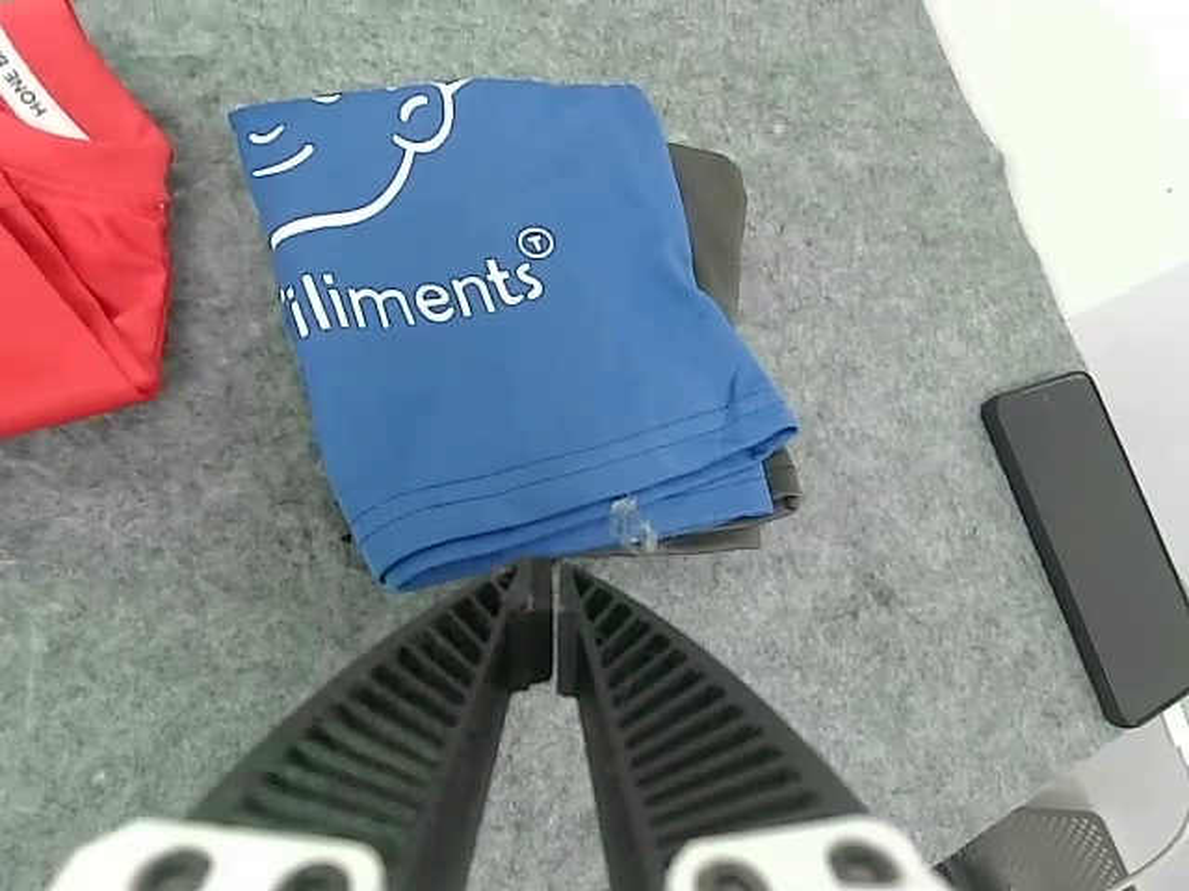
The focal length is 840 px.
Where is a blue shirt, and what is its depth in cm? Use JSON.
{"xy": [504, 314], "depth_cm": 27.6}
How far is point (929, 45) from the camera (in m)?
0.482
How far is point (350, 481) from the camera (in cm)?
22.9
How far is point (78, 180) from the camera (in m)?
0.232
